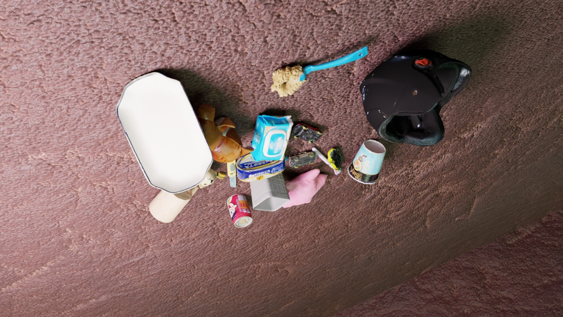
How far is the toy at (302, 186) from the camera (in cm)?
137.2
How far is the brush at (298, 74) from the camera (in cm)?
99.1
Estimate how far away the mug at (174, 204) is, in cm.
118.2
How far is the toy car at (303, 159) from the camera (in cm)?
126.4
